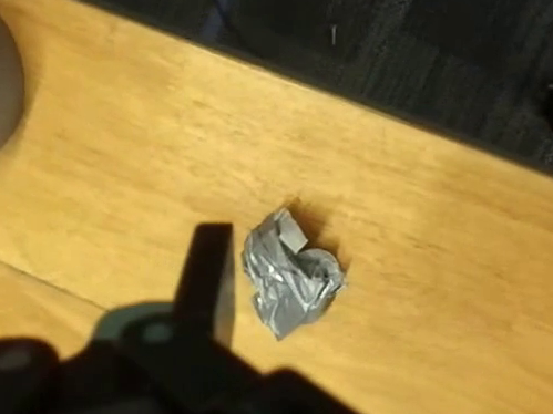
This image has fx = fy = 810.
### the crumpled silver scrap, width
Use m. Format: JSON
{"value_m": 0.049}

